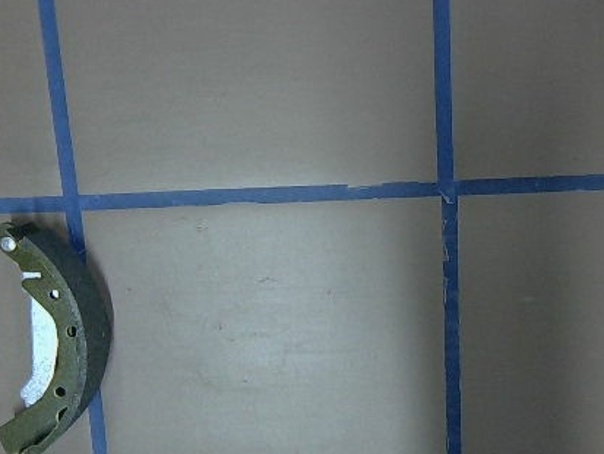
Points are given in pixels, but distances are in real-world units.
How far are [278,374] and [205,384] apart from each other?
4.9 cm

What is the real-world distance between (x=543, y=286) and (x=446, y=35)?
0.17m

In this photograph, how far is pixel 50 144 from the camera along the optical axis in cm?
44.1

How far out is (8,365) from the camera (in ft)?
1.54

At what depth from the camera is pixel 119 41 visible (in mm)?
426

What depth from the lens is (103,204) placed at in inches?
17.49

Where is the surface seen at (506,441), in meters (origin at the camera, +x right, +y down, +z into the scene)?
(0.136, 0.143, 0.441)

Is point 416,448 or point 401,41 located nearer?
point 401,41

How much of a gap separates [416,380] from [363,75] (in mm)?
199

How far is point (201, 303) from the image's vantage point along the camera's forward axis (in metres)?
0.45

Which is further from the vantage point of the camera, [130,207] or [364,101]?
[130,207]

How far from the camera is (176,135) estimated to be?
0.43 metres

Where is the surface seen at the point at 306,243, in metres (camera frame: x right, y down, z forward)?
(0.003, 0.011, 0.434)

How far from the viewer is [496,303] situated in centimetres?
42.7

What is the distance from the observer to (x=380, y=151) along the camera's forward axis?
1.374ft

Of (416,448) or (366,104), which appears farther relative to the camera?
(416,448)

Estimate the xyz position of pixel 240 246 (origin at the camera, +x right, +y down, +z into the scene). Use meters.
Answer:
(-0.039, 0.013, 0.439)

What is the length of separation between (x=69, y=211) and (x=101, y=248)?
0.03 m

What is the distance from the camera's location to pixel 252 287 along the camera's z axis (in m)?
0.44

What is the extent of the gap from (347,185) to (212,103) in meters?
0.10

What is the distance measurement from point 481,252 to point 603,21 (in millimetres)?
157
